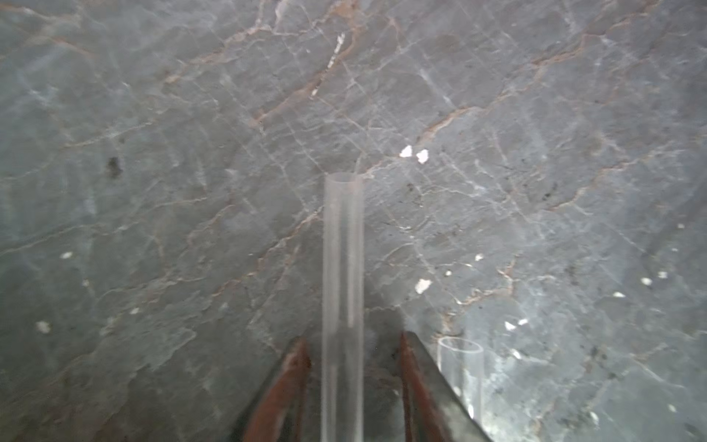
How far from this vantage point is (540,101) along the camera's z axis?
0.370 ft

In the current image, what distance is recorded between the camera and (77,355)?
9.8 cm

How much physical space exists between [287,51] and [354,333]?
0.121 metres

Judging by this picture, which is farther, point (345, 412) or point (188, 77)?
point (188, 77)

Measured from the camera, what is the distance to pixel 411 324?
9.9cm

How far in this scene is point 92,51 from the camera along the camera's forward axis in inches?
4.57

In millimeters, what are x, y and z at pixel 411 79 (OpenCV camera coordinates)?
(27, -57, 114)

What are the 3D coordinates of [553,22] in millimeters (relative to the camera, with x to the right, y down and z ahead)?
(96, -84, 118)

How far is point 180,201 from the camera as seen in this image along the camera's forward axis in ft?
0.349

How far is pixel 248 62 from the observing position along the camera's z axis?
11.5 centimetres

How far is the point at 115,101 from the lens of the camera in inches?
4.43

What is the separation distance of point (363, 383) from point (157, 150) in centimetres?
12.7

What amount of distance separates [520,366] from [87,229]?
18.6 cm

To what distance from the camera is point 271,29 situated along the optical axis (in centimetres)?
11.8

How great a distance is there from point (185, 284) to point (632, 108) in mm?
209
